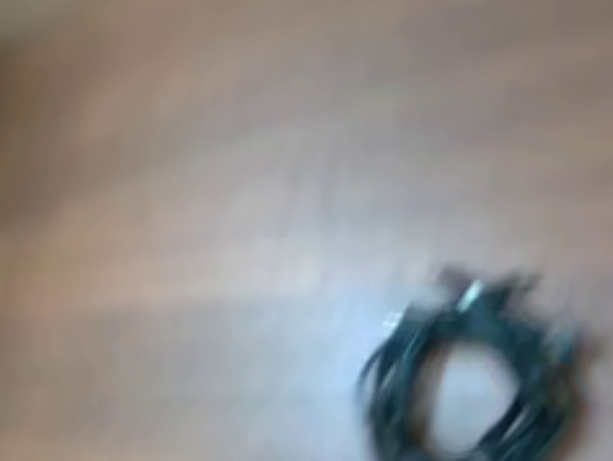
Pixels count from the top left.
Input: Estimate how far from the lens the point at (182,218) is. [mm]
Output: Roughly 695 mm
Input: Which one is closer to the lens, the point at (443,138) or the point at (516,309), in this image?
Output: The point at (516,309)
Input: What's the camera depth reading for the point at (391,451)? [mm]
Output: Roughly 498 mm
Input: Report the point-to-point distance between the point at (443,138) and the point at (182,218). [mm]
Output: Roughly 243 mm
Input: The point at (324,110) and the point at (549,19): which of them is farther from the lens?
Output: The point at (324,110)
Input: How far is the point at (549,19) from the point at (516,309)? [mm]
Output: Roughly 187 mm
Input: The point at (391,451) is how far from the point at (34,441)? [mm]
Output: Roughly 363 mm
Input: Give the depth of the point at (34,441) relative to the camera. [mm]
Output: Roughly 716 mm
